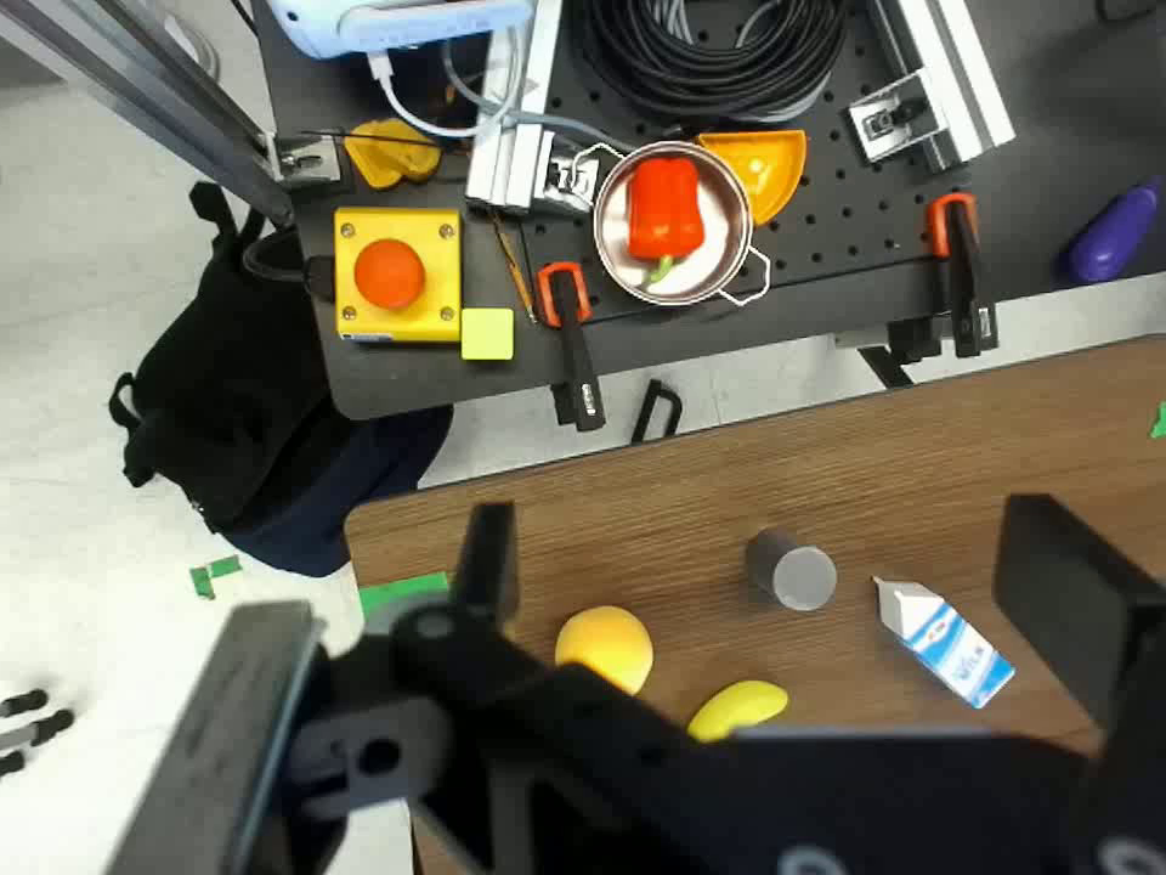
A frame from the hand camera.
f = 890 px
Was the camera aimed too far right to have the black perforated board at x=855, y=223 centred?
No

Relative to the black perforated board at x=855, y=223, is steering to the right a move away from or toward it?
Toward

